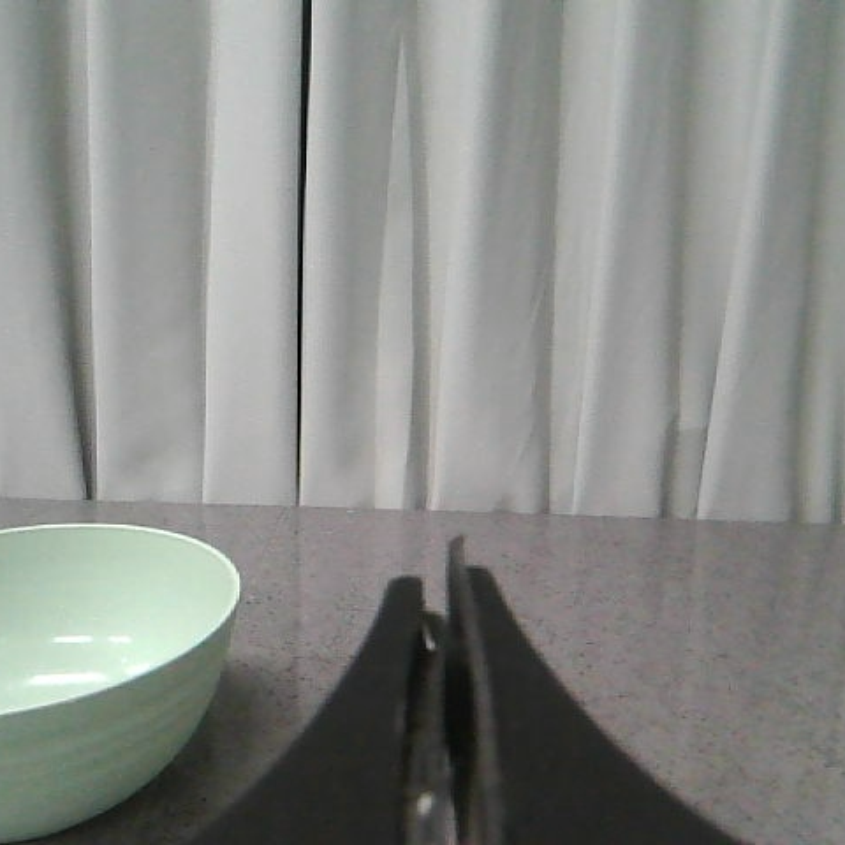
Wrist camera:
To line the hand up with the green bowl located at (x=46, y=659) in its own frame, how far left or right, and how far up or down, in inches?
In the gripper frame, pointing the fingers straight at the green bowl located at (x=46, y=659) calls for a shift of 8.5 in left and 9.2 in down.

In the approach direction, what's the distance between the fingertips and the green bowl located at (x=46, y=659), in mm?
Roughly 307 mm.

